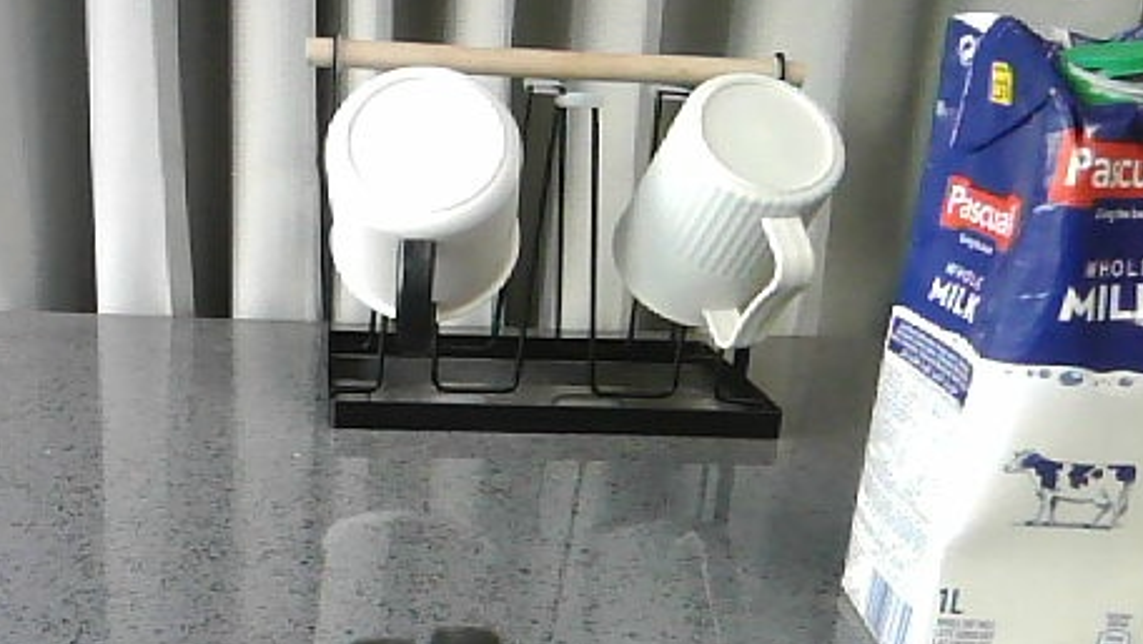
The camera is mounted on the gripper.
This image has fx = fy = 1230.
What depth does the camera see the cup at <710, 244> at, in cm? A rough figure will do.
55 centimetres
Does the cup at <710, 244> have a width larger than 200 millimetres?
no
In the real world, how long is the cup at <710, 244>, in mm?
118 millimetres
